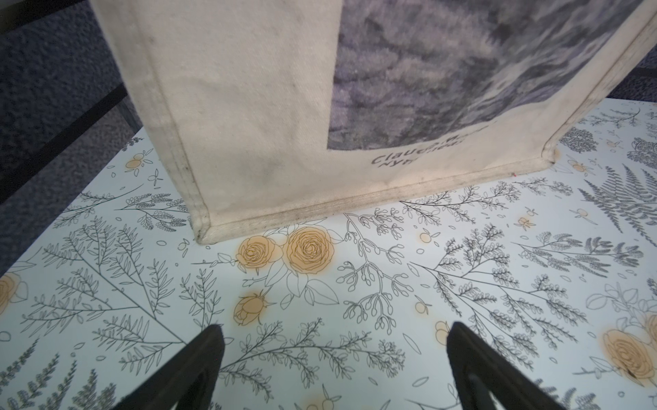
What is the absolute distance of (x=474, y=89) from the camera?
135 millimetres

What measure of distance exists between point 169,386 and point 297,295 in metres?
0.096

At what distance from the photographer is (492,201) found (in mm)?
220

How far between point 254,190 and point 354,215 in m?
0.086

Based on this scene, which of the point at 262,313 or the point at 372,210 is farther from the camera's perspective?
the point at 372,210

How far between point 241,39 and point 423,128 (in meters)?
0.116

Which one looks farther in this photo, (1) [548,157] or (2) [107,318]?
(1) [548,157]

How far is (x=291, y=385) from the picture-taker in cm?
13.3

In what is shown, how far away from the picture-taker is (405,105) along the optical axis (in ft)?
0.435

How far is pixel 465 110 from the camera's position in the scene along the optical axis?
0.150 meters

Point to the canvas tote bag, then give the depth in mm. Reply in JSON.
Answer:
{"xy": [248, 107], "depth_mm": 115}

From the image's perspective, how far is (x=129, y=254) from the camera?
0.171 metres

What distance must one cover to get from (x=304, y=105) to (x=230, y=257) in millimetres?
119

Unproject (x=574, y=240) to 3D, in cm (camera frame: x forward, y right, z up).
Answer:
(20.1, 21.2, -3.0)

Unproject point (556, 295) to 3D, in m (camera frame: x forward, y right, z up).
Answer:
(0.172, 0.167, -0.064)

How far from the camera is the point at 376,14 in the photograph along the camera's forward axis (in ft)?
0.307

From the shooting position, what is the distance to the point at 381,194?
205mm

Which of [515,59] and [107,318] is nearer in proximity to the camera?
[515,59]
